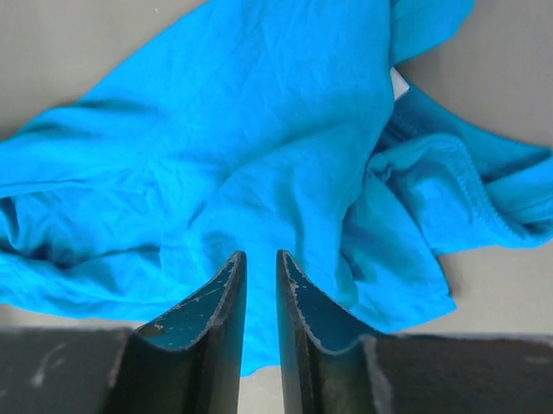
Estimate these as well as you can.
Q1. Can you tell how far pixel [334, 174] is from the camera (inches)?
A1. It's 7.2 in away.

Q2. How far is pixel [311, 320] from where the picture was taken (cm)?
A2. 8.0 cm, roughly.

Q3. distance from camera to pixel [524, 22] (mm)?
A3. That's 154 mm.

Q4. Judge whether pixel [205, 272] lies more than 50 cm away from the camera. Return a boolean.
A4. false

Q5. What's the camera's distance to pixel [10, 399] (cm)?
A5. The depth is 2.9 cm.

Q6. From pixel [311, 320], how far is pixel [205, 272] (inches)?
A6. Around 6.9 in, point to point.

